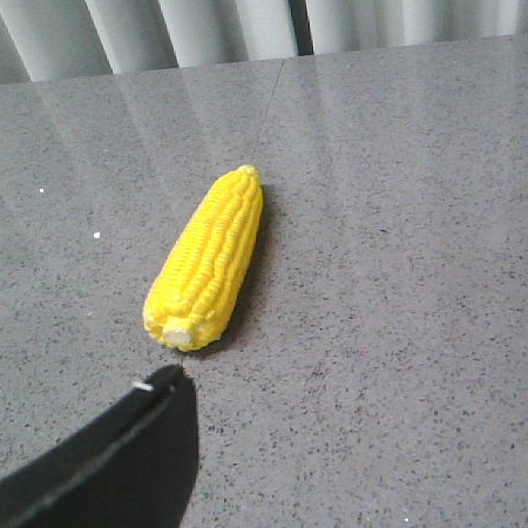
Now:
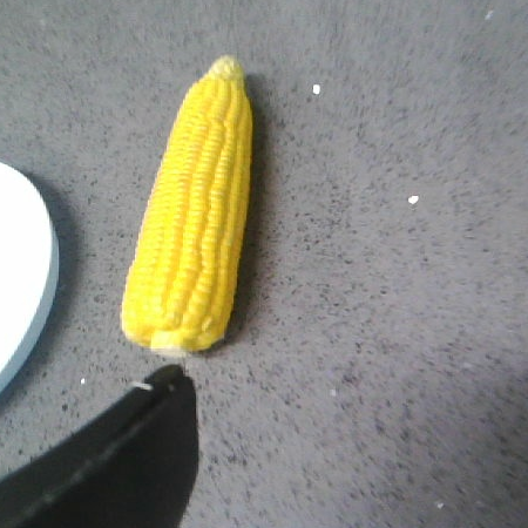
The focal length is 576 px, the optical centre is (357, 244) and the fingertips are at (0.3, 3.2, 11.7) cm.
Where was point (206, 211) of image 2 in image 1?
[222, 242]
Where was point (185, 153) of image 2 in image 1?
[212, 208]
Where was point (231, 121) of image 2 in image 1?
[248, 196]
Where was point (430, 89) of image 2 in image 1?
[397, 196]
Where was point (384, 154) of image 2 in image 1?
[360, 233]
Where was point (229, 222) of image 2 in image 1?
[237, 254]
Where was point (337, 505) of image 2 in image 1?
[296, 458]
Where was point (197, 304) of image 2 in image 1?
[206, 297]
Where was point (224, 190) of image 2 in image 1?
[237, 233]
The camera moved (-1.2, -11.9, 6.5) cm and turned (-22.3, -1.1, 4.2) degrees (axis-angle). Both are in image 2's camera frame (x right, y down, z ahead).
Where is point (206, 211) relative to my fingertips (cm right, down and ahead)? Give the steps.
Same point in image 1: (222, 242)
Lens distortion: small
Corrected for the turn = (222, 242) rotated by (22.3, 1.1, -4.2) degrees = (215, 17)
Parallax in y = 17 − 211 = -194 px
Pixels from centre = 17 − 244 = -227 px
Depth = (focal length × move down − pixels from centre × move ahead) ÷ parallax = (576 × (-11.9) − (-227) × 6.5) ÷ (-194) = (-6854.4 − (-1475.5)) ÷ (-194) = -5378.9 ÷ (-194) = 27.7 cm
Right of the camera = (x − centre x) × depth ÷ focal length = (206 − 357) × 27.7 ÷ 576 = -7.3 cm
Down from the camera = (y − centre y) × depth ÷ focal length = (211 − 244) × 27.7 ÷ 576 = -1.6 cm
Offset = (right, down, depth) − fingertips = (-7.3, -1.6, 27.7) − (0.3, 3.2, 11.7) = (-7.6, -4.8, 16.0) cm
If I closed now, would that point be between the fingertips? no
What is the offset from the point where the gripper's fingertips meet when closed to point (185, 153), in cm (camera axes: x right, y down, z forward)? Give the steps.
Same point in image 1: (212, 208)
Lens distortion: small
Corrected for the turn = (212, 208) rotated by (22.3, 1.1, -4.2) degrees = (198, -22)
Parallax in y = -22 − 153 = -175 px
Pixels from centre = -22 − 244 = -266 px
Depth = (focal length × move down − pixels from centre × move ahead) ÷ parallax = (576 × (-11.9) − (-266) × 6.5) ÷ (-175) = (-6854.4 − (-1729)) ÷ (-175) = -5125.4 ÷ (-175) = 29.3 cm
Right of the camera = (x − centre x) × depth ÷ focal length = (185 − 357) × 29.3 ÷ 576 = -8.7 cm
Down from the camera = (y − centre y) × depth ÷ focal length = (153 − 244) × 29.3 ÷ 576 = -4.6 cm
Offset = (right, down, depth) − fingertips = (-8.7, -4.6, 29.3) − (0.3, 3.2, 11.7) = (-9.0, -7.8, 17.6) cm
If I closed now, would that point be between the fingertips? no
